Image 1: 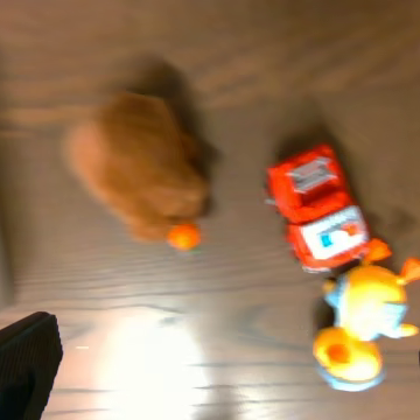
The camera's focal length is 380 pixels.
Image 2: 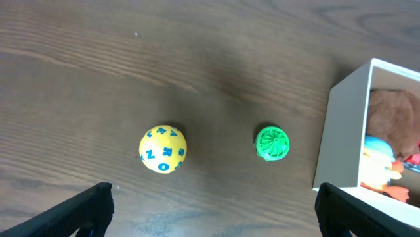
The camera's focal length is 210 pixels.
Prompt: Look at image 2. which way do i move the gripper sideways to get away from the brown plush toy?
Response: left

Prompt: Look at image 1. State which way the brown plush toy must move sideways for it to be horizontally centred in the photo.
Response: right

